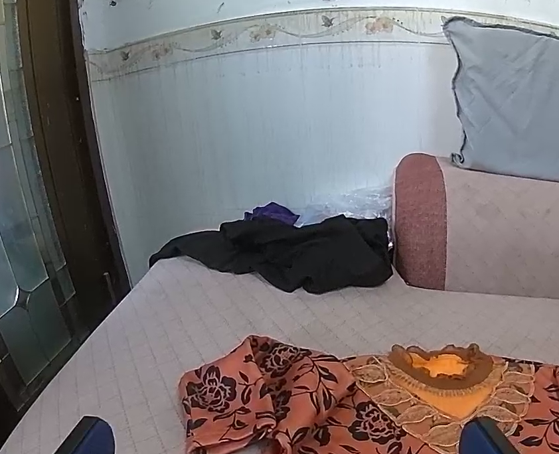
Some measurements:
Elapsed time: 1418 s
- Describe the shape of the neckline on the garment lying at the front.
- The neckline is rounded with a ruffled edge.
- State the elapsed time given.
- The elapsed time is 1418 s.
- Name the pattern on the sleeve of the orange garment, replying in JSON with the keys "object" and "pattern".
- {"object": "orange garment sleeve", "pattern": "black floral"}
- Which has the larger distance to the camera, the quilted sofa seat at (127, 378) or point (65, 331)?
- point (65, 331)
- Less than 200 cm between the lens and point (241, 64)? Reply YES or NO.
- YES
- Would point (172, 75) be more than 54 cm from the camera in this shot? Reply YES or NO.
- YES
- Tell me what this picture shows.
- An orange floral garment is laid out on a pale quilted surface, with a crumpled black cloth, a padded pink backrest or armrest and a grey cushion behind it.
- Compare the depth of point (424, 379) and point (379, 430); which is closer to the camera?
- point (379, 430)
